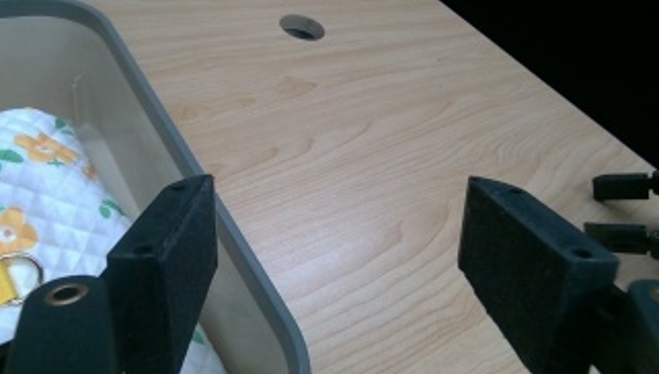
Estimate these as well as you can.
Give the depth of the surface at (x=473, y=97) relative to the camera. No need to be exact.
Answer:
0.48 m
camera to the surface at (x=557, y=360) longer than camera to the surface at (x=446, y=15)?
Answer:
No
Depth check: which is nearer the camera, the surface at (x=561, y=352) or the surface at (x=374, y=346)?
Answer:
The surface at (x=561, y=352)
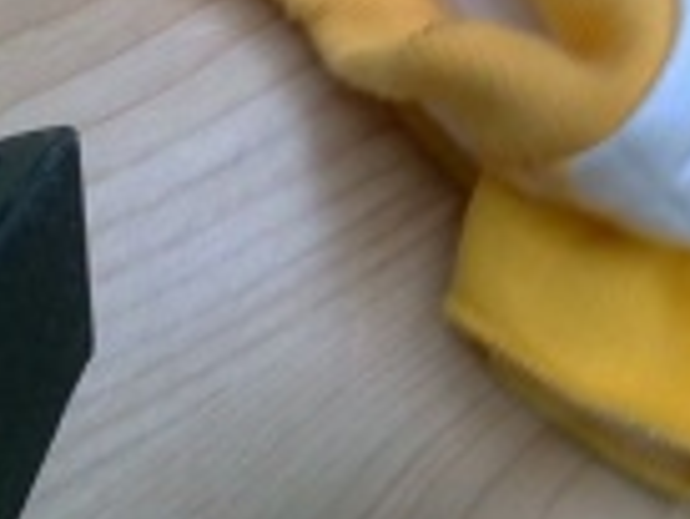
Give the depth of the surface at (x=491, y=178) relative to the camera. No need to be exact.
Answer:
0.15 m
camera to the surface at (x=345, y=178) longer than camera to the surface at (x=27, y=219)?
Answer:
Yes
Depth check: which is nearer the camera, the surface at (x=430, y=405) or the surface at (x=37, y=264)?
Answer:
The surface at (x=37, y=264)
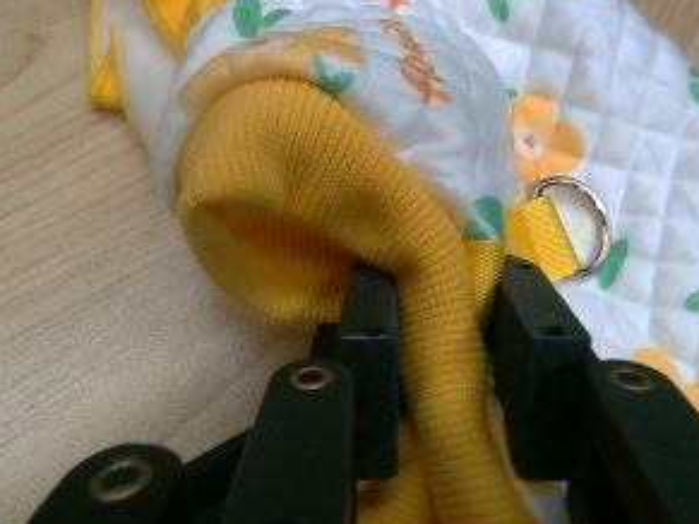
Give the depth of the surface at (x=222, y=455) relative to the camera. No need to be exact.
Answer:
0.07 m
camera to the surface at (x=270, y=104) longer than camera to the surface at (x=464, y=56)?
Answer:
No
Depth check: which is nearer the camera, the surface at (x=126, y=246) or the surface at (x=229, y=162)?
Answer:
The surface at (x=229, y=162)
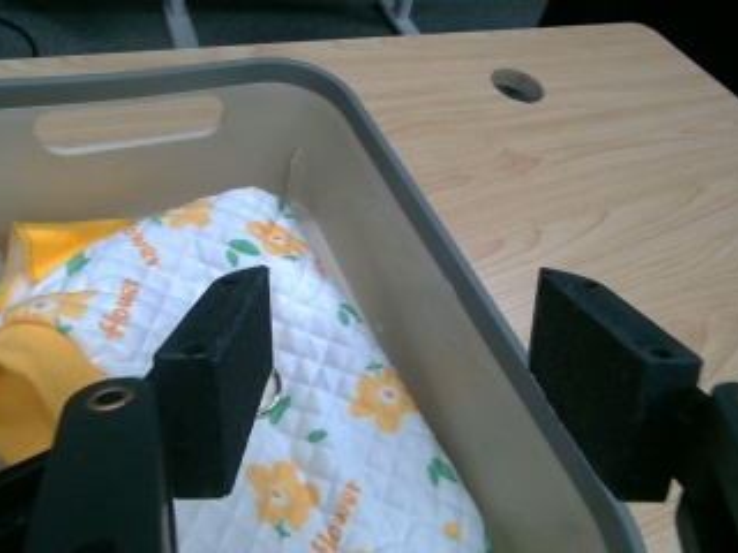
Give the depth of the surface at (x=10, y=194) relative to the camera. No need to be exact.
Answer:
0.22 m
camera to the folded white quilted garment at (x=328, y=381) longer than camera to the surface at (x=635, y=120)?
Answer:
No
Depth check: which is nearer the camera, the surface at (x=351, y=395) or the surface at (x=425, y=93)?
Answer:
The surface at (x=351, y=395)
